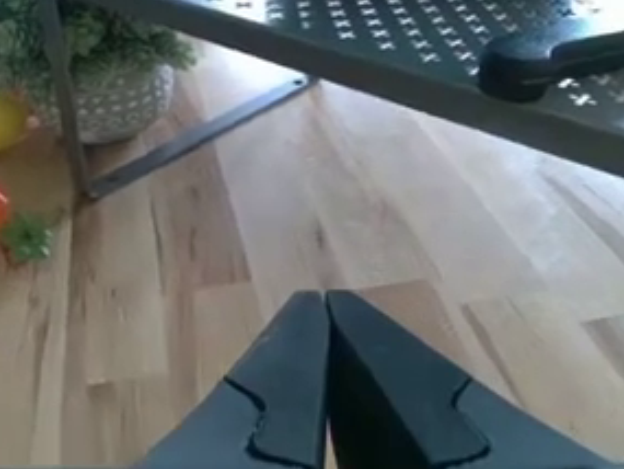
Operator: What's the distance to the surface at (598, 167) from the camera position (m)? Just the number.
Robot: 0.186
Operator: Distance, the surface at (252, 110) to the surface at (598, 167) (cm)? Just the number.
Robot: 32.4
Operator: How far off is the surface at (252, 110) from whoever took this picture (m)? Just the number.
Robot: 0.481
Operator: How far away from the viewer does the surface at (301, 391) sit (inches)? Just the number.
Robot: 2.9
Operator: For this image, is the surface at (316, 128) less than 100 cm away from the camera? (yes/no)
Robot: Yes.
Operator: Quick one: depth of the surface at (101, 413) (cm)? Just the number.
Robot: 27.7
